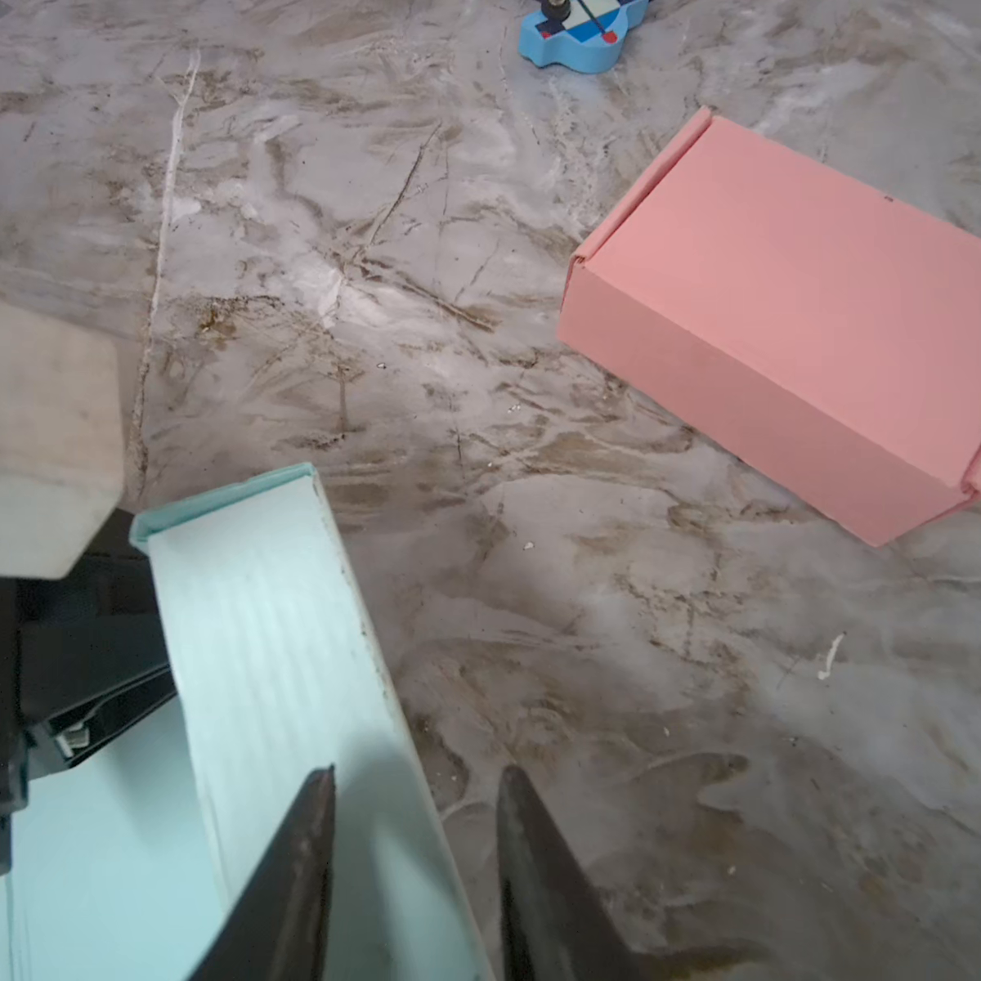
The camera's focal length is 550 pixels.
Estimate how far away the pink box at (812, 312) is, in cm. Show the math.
Real span ~ 11.1 cm
Edges: (737, 455), (878, 191)
Span in pixels = sqrt((878 - 737)**2 + (455 - 191)**2) = 299 px
Depth = focal length * real span / span in pixels = 550 * 11.1 / 299 = 20.4 cm
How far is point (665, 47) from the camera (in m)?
0.32
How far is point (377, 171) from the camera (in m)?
0.30
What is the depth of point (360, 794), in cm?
10.4
